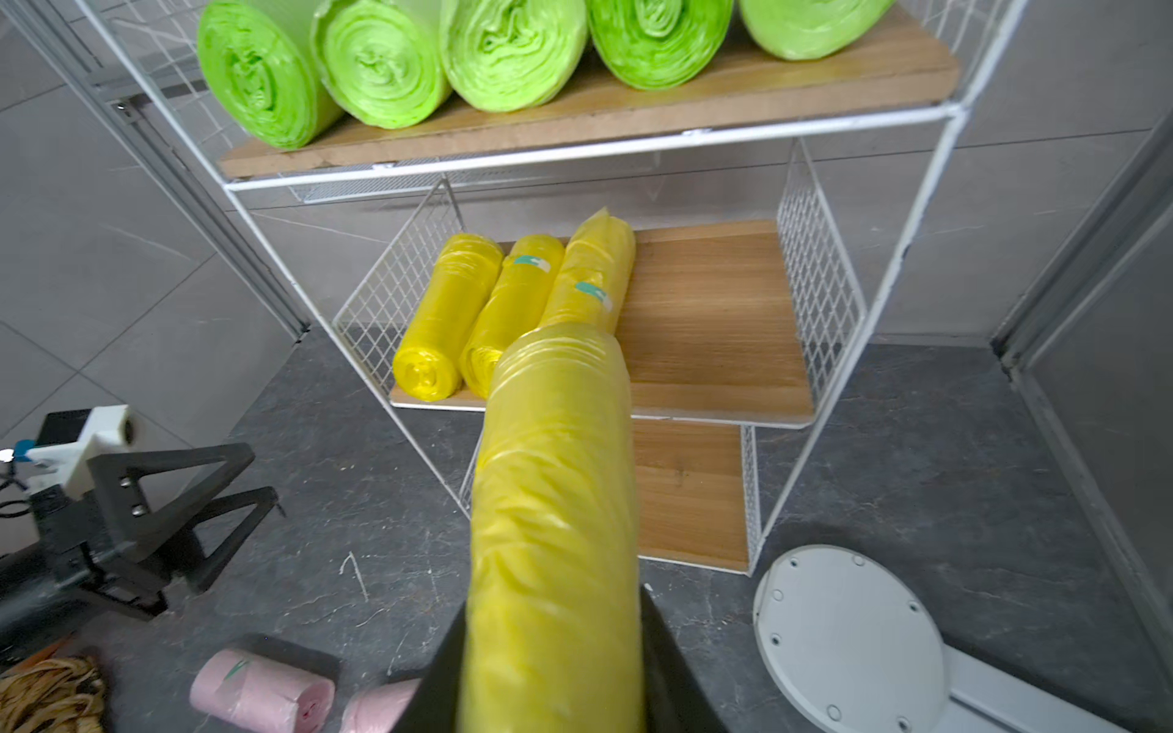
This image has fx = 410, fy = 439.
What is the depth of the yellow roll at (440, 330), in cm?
31.8
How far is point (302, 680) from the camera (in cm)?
39.8
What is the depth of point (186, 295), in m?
0.701
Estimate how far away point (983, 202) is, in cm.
43.2
